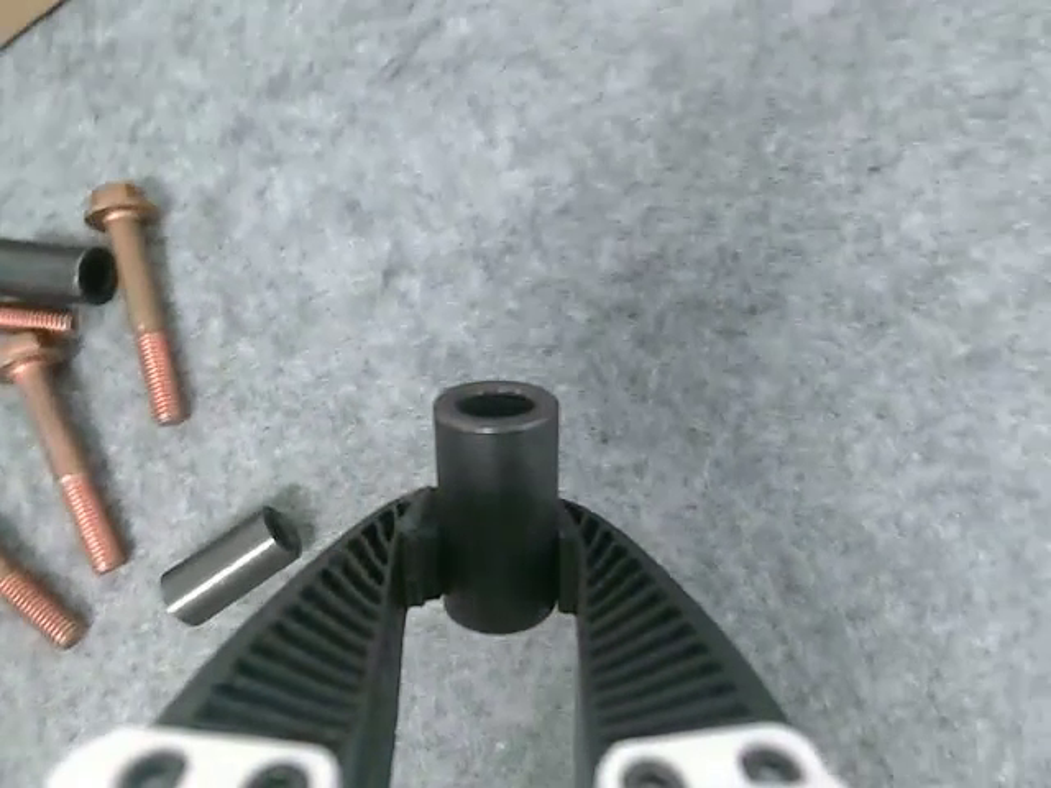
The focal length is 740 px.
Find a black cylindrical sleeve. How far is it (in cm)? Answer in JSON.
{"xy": [495, 468], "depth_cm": 11.0}
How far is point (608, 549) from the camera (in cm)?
11.5
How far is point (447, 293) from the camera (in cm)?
22.5
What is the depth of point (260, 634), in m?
0.09
